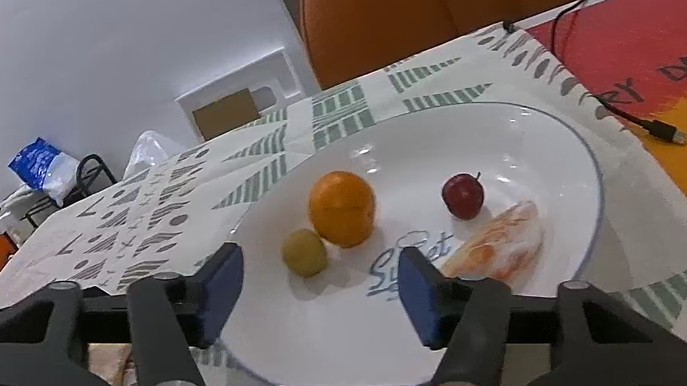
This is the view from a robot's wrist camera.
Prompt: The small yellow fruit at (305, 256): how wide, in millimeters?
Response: 24 millimeters

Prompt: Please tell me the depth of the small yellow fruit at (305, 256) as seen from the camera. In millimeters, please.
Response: 264 millimeters

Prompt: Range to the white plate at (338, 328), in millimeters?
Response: 227 millimeters

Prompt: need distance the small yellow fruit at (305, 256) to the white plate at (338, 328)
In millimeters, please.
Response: 50 millimeters

